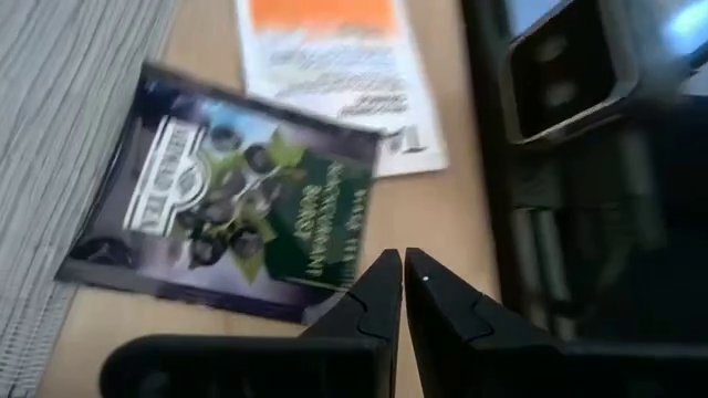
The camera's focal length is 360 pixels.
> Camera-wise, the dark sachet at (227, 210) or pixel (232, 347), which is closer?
I'd say pixel (232, 347).
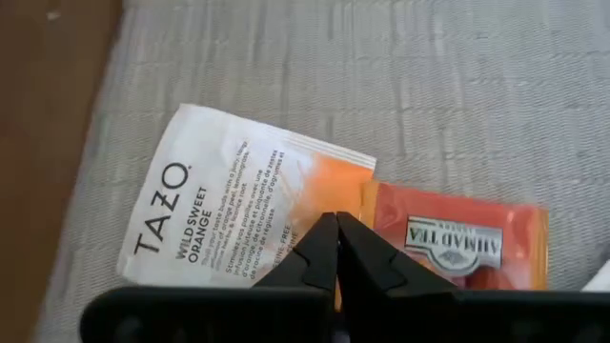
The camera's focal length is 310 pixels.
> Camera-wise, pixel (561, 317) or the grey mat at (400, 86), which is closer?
I'd say pixel (561, 317).
